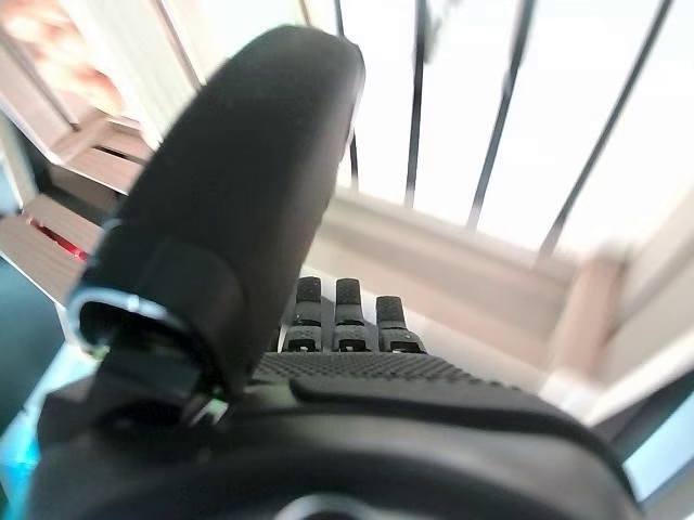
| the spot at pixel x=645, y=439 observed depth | 21.4 cm |
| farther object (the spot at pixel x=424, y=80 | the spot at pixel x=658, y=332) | The spot at pixel x=424, y=80 |
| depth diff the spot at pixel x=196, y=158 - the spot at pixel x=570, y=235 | -24.6 cm |
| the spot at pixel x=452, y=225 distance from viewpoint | 35.2 cm |
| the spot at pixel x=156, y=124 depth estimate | 32.7 cm |
